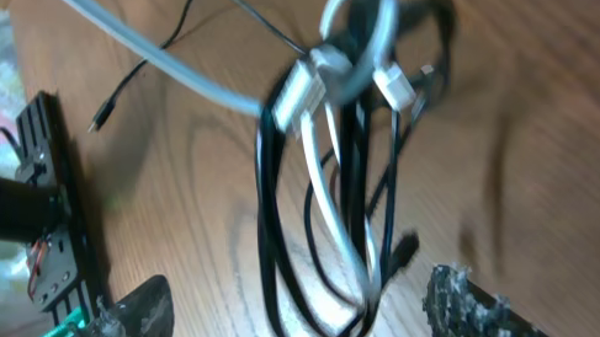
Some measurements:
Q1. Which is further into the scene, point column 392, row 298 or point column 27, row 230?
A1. point column 27, row 230

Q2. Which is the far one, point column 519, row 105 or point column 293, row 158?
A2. point column 293, row 158

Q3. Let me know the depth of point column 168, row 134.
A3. 40.8 centimetres

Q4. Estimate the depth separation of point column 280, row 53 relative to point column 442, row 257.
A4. 11.4 centimetres

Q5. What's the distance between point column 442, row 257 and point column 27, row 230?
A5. 38.5 centimetres

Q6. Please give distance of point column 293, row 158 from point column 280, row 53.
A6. 10.6 centimetres

